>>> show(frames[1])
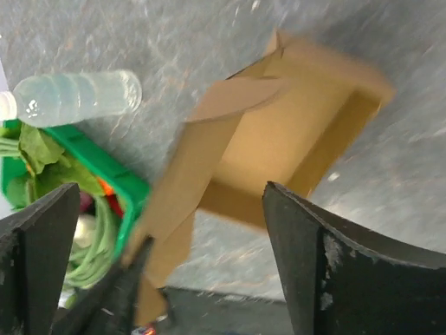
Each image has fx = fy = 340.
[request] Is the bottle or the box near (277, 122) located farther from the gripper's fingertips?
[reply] the bottle
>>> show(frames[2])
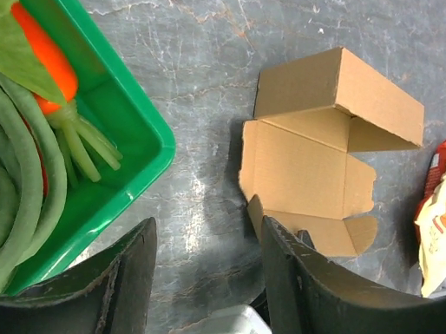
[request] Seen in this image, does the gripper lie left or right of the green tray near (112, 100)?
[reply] right
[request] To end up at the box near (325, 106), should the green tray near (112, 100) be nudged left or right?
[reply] right
